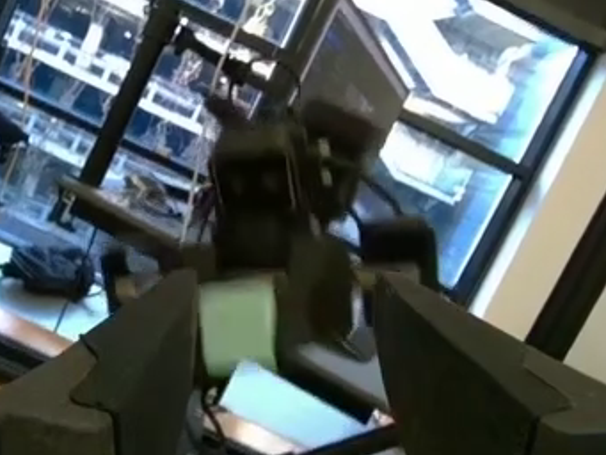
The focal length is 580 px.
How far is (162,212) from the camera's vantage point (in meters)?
1.193

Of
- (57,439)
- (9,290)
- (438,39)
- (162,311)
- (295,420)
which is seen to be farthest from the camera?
(438,39)

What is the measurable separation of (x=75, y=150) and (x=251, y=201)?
130.83 inches

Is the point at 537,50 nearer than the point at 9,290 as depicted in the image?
No

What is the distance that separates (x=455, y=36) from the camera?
3.615m

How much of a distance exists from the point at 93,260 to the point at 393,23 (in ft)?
7.557

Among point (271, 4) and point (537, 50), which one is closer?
point (271, 4)

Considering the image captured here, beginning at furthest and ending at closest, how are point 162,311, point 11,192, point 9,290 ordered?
point 11,192 → point 9,290 → point 162,311

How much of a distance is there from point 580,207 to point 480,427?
3690mm

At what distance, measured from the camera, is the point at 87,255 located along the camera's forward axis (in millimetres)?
3231

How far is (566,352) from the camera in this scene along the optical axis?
70.0 centimetres

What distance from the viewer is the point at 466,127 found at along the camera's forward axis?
3734mm

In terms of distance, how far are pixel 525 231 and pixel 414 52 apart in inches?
49.55

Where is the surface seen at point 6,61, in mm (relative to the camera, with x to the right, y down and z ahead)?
(-1777, -994, 3201)

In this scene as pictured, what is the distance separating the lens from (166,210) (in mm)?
1213

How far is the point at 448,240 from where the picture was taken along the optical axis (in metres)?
3.841

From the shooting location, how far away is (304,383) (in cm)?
105.3

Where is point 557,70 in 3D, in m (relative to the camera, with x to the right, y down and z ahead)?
(1.558, -0.980, 3.703)

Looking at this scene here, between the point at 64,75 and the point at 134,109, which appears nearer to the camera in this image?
the point at 134,109

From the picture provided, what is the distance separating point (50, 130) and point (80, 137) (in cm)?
18.8

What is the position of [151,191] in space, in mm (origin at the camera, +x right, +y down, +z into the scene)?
(-355, -85, 1310)

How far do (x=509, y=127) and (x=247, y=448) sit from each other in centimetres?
342.6

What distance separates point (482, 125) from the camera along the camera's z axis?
3.741 metres
